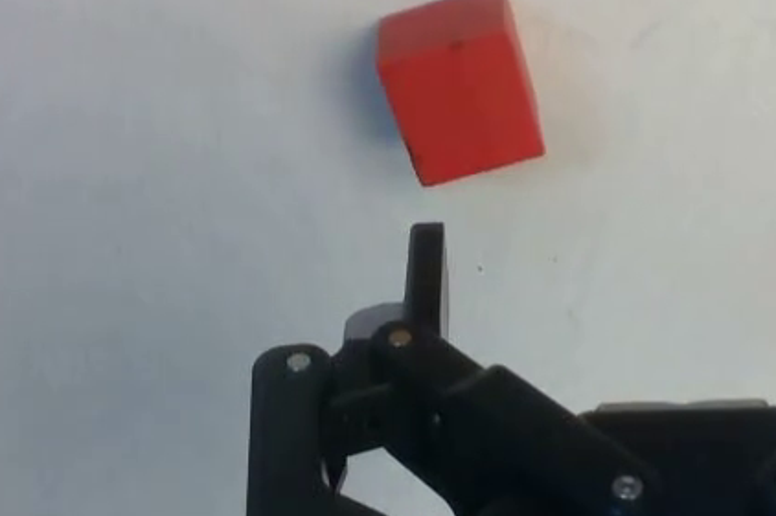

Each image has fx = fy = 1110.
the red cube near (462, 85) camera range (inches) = 15.5
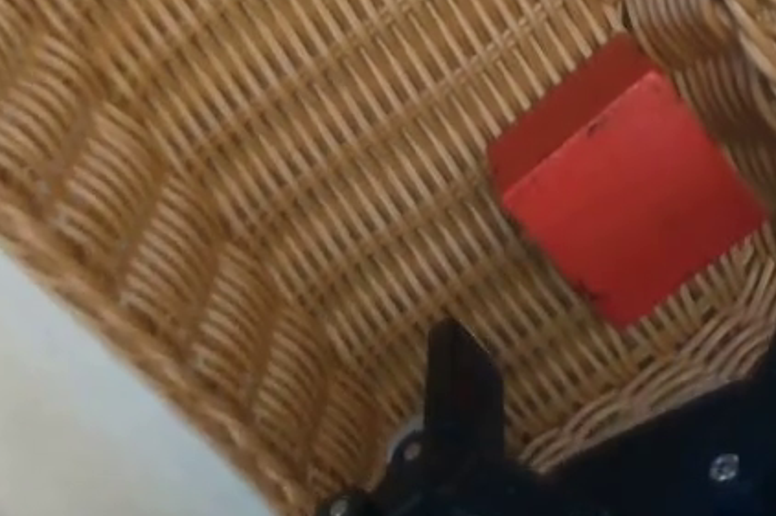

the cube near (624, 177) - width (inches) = 1.9
